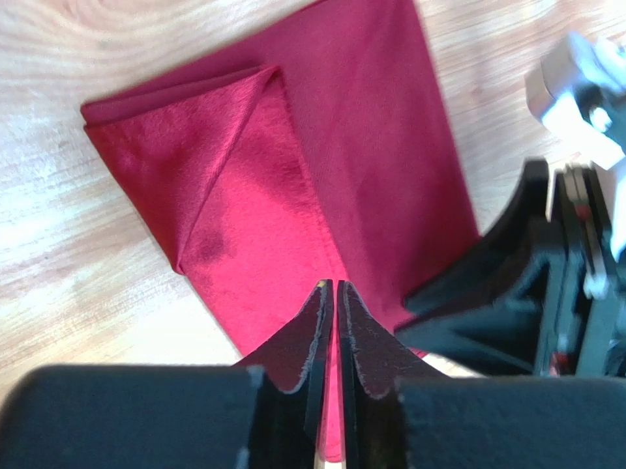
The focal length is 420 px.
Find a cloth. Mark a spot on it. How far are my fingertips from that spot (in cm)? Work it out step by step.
Where the fingertips would meet: at (335, 292), depth ≈ 14.9 cm
Cloth: at (277, 150), depth ≈ 21.1 cm
Ahead = object depth − fingertip depth = 21.1 − 14.9 = 6.2 cm
Right of the fingertips ≈ -2.9 cm
Down from the fingertips ≈ -6.3 cm
Distance = √(ahead² + right² + down²) = √(6.2² + (-2.9)² + (-6.3)²) = 9.3 cm
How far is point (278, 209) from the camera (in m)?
0.223
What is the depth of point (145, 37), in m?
0.171
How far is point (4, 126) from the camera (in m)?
0.161
